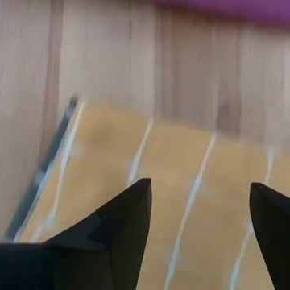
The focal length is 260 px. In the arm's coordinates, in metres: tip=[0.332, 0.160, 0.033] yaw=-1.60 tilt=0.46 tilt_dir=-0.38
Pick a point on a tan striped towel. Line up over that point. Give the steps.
Tan striped towel: pixel (184, 177)
Where the gripper would land: (184, 183)
Gap right in the image ≈ 0.001 m
Gap up in the image ≈ 0.003 m
Image right, in the arm's axes = (cos(yaw), sin(yaw)) = (cos(-1.60), sin(-1.60)) = (-0.029, -1.000)
Image up, in the arm's axes = (-sin(yaw), cos(yaw)) = (1.000, -0.029)
Move = gap right × image right + gap up × image up = 0.001 × (-0.029, -1.000) + 0.003 × (1.000, -0.029) = (0.003, -0.001) m
Target = tip + move = (0.332, 0.160) + (0.003, -0.001) = (0.335, 0.159) m
Length of the move = √(0.003² + (-0.001)²) = 0.003 m
Lined up before the move (within 0.02 m)? 0.003 < 0.02, so yes
